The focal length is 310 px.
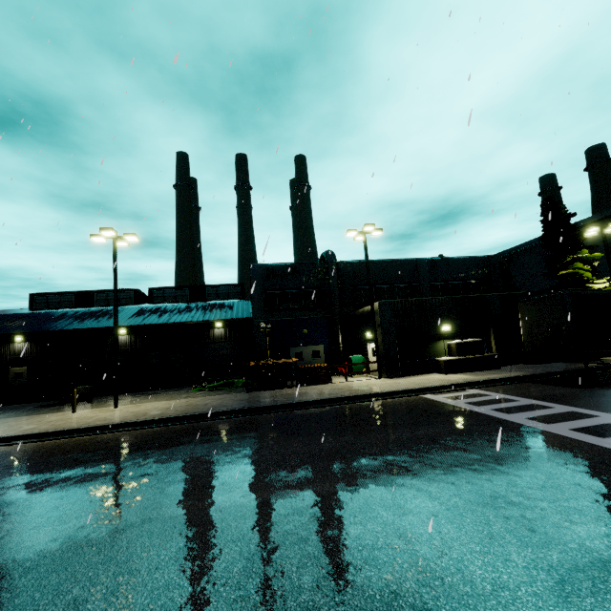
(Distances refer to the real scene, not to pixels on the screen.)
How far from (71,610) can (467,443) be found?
318 inches

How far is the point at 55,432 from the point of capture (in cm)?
1220

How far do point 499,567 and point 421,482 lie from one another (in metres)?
2.29

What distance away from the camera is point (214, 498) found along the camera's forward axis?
599 centimetres

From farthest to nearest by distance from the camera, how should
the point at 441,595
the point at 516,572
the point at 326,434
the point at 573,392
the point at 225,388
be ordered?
the point at 225,388, the point at 573,392, the point at 326,434, the point at 516,572, the point at 441,595

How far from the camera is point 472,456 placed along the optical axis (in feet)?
22.8

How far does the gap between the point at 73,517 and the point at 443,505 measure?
668 centimetres

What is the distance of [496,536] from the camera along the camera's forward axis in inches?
166

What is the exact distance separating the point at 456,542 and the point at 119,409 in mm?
17309

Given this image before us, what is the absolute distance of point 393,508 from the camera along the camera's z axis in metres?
5.12

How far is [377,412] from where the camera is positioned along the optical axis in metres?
11.8

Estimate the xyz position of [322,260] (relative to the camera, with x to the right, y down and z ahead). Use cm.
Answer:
(160, -435, 2930)

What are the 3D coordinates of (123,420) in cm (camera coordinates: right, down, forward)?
(-785, 496, 1318)

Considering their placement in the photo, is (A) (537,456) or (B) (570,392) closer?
(A) (537,456)

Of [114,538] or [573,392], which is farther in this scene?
[573,392]

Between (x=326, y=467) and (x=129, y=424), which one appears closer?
(x=326, y=467)

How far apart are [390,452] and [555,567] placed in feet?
13.7

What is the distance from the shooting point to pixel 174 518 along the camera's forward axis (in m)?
5.38

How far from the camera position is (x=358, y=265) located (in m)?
28.9

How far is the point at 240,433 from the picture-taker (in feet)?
34.4

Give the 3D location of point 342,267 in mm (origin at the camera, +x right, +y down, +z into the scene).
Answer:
(3408, -3497, 28328)

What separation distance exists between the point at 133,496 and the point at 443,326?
63.3 feet

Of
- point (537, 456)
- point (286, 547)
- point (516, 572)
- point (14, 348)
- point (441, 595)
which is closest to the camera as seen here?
point (441, 595)
